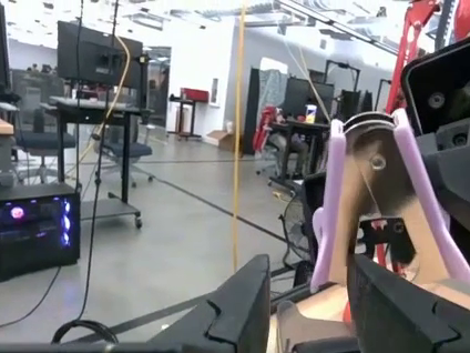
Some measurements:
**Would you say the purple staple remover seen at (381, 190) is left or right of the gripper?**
right

